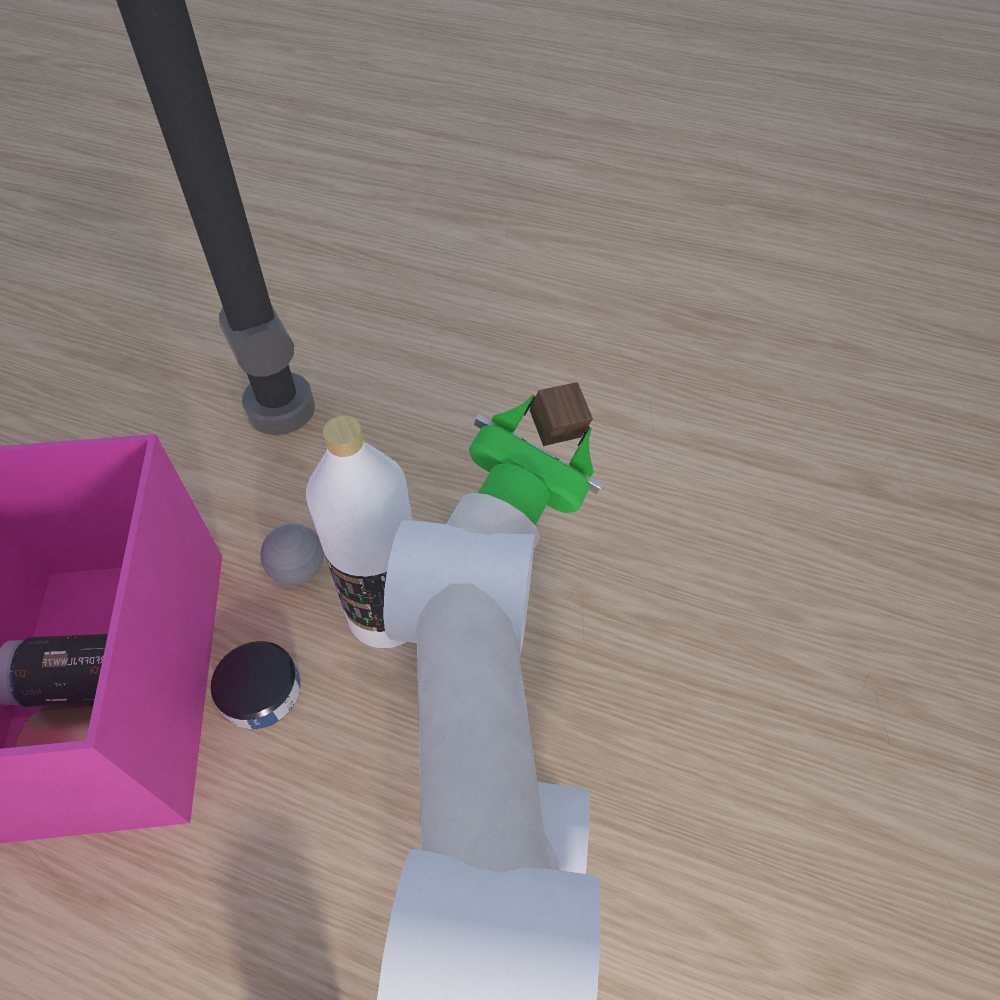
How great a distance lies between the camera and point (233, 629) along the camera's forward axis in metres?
0.866

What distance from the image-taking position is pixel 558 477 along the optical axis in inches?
27.33

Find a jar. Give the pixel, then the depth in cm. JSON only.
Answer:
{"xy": [51, 670], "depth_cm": 73.5}

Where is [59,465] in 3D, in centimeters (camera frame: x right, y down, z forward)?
(-42.4, -3.3, 75.5)

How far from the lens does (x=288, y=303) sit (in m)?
1.181

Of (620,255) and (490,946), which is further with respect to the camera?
(620,255)

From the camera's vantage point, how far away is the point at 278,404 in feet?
3.303

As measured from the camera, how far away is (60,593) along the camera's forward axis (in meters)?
0.888

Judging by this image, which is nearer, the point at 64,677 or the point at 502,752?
the point at 502,752

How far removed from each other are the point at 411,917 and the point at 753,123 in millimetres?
1511

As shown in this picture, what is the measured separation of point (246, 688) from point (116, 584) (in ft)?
0.758

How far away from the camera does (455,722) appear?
1.700 ft

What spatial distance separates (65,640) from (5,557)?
137mm

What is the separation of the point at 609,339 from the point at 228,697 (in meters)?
0.703

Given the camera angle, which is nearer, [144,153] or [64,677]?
[64,677]

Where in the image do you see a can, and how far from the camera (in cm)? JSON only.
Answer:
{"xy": [255, 685], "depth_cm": 79.1}

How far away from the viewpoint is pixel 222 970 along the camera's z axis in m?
0.677

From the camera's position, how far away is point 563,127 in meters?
1.471

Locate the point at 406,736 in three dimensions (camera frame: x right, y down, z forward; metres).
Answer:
(-0.095, 0.240, 0.796)
